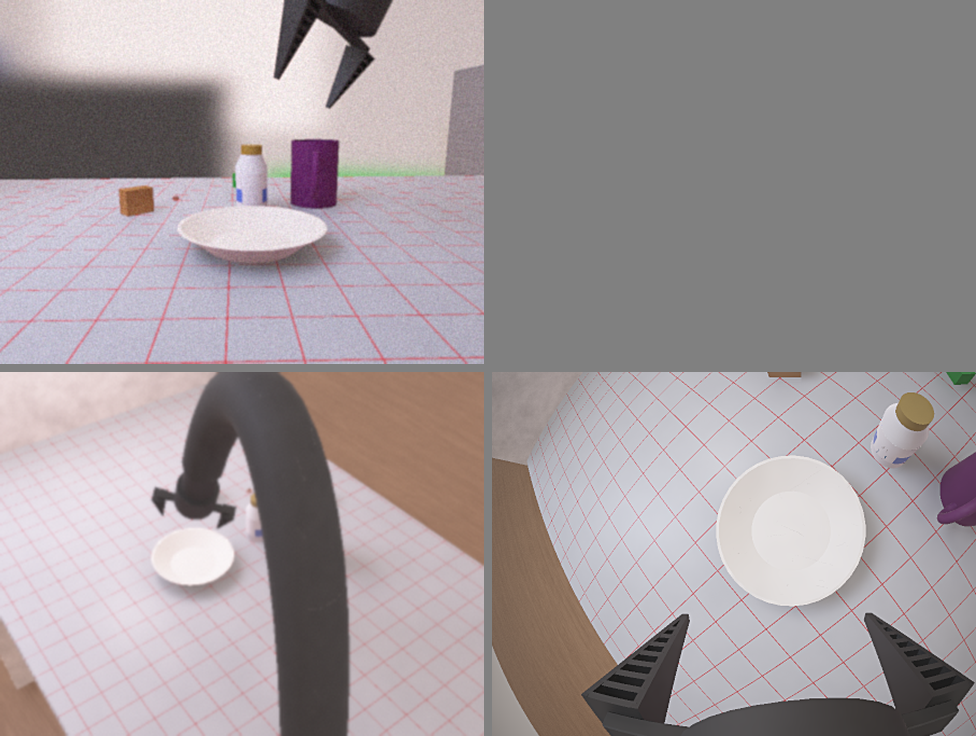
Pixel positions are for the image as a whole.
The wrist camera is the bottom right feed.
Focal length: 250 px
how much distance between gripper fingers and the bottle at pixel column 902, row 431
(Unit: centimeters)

17.4 centimeters.

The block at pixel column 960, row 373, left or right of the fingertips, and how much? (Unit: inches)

Right by 9.4 inches.

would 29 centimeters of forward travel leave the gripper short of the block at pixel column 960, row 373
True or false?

False.

